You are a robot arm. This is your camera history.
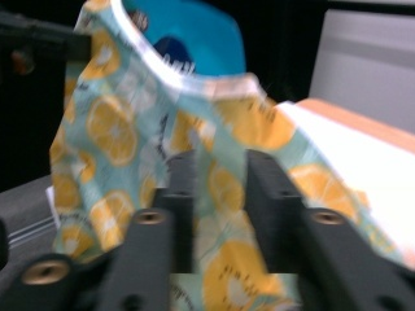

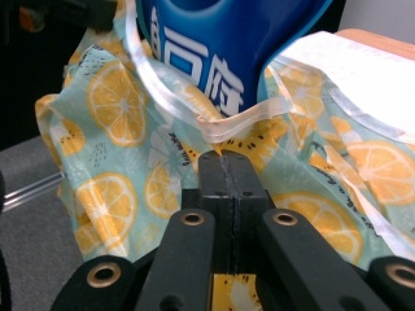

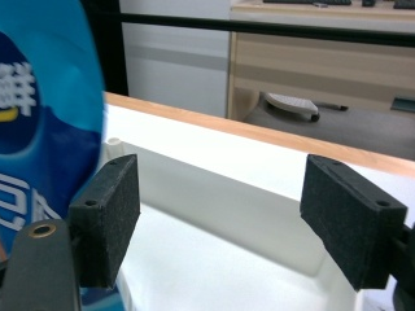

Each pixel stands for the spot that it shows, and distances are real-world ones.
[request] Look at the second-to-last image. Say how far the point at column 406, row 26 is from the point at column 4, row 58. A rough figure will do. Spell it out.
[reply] One thousand six hundred ninety-three millimetres
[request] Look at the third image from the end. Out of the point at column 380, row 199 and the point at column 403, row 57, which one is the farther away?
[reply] The point at column 403, row 57
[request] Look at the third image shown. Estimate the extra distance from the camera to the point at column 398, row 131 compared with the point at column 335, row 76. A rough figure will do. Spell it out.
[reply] Five hundred three millimetres
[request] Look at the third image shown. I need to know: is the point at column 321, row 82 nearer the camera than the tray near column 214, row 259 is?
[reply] No
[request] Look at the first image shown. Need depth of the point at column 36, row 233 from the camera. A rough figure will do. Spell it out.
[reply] One thousand one hundred seventy-eight millimetres
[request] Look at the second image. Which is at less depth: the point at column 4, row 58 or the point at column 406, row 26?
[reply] The point at column 4, row 58
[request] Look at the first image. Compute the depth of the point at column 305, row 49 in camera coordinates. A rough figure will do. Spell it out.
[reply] One thousand four hundred twenty-four millimetres
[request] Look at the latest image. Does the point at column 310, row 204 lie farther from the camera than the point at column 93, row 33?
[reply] No
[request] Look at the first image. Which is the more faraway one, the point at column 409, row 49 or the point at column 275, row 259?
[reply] The point at column 409, row 49
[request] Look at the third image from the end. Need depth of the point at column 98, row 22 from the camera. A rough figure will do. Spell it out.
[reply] Two hundred ten millimetres
